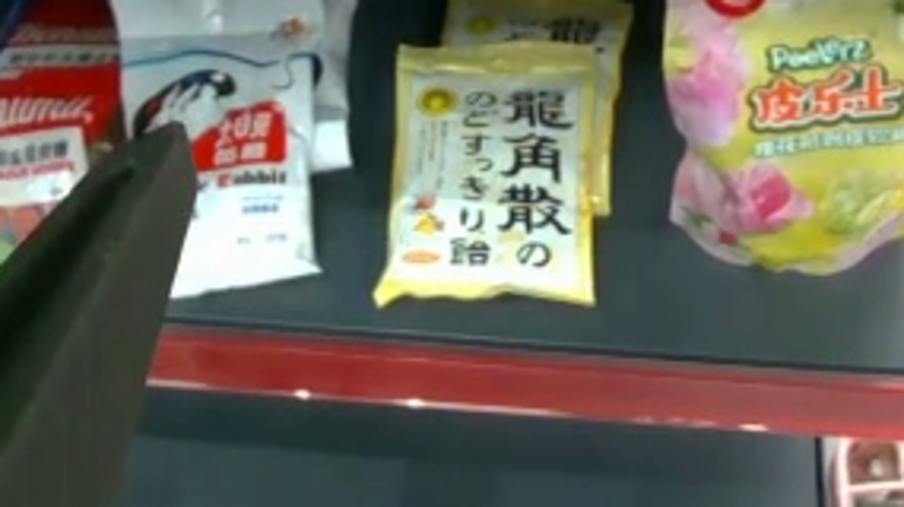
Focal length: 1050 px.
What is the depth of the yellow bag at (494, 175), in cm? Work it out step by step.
Real span ≈ 12.0 cm
Endpoints: (395, 172), (585, 178)
Apparent span = √((585 - 395)² + (178 - 172)²) = 190 px
Distance from the camera = focal length × real span / apparent span = 1050 × 12.0 / 190 = 66.3 cm
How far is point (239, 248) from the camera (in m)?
0.644
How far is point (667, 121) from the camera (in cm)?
70.4
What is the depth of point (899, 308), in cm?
61.9
